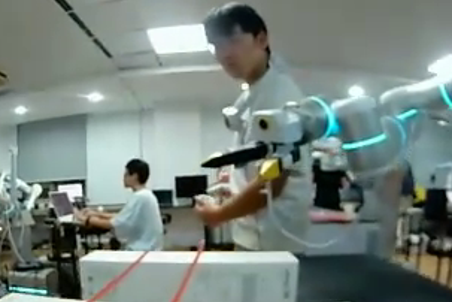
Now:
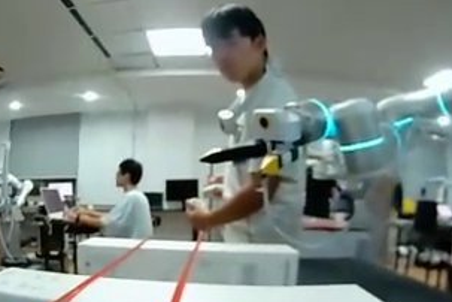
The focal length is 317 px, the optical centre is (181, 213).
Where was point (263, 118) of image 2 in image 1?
[262, 121]
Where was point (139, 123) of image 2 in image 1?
[146, 121]
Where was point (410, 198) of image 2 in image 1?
[421, 184]
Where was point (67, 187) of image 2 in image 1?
[77, 188]
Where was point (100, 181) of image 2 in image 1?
[110, 181]
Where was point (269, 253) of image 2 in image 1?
[269, 262]
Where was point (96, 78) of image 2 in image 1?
[99, 79]
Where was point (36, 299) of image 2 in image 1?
out of view
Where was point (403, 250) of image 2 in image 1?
[414, 238]
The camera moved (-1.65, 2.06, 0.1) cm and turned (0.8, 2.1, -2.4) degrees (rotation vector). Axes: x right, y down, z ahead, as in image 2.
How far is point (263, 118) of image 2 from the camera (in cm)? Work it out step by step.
Match in image 1: (262, 121)
Lens distortion: too large to triangulate
Estimated depth ~ 59.6 cm
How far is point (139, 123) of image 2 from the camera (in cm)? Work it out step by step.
Match in image 1: (146, 121)
Lens distortion: small
Without the rotation = (146, 121) rotated by (-0.8, -2.1, 2.4) degrees = (138, 124)
Parallax in x = 138 - 139 = -1 px, too small to triangulate
Estimated depth ~ 530.3 cm
